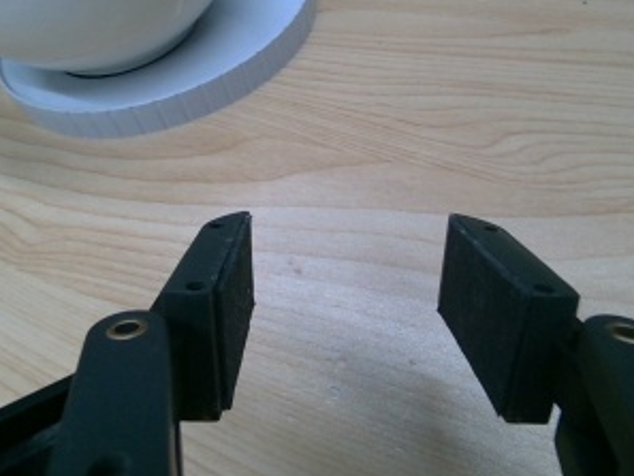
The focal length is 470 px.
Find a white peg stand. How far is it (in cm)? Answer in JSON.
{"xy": [244, 41], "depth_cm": 20.7}
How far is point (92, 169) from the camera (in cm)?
19.6
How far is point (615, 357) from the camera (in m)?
0.063
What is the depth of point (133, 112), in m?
0.195
